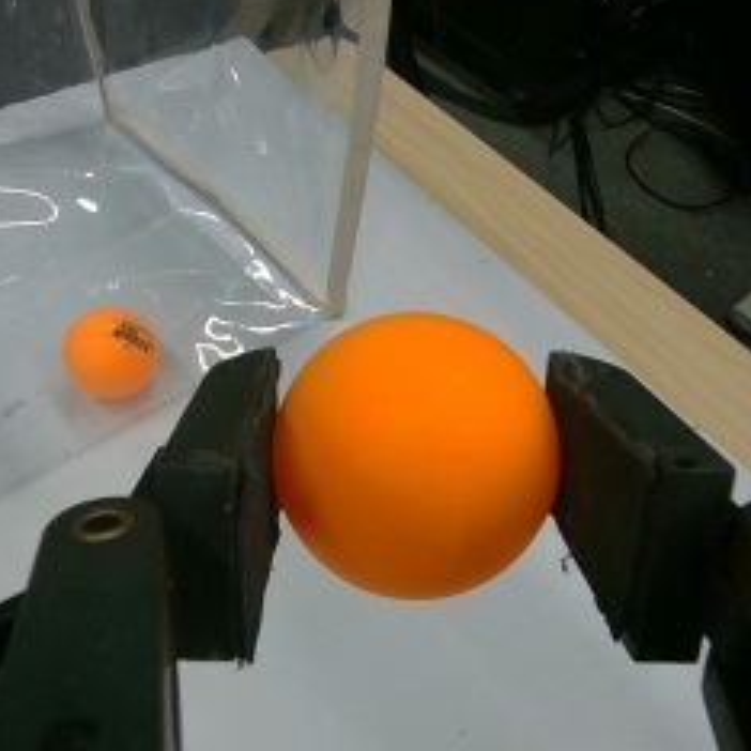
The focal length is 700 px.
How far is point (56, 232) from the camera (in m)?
0.369
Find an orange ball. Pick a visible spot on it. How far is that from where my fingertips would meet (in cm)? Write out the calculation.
Where the fingertips would meet: at (410, 405), depth ~ 11.2 cm
Orange ball: at (107, 341), depth ~ 28.9 cm
Ahead = object depth - fingertip depth = 28.9 - 11.2 = 17.7 cm
Right of the fingertips ~ -11.2 cm
Down from the fingertips ~ -1.6 cm
Distance = sqrt(ahead**2 + right**2 + down**2) = sqrt(17.7**2 + (-11.2)**2 + (-1.6)**2) = 21.0 cm
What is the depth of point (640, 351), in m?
0.406
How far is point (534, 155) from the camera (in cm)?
152.7
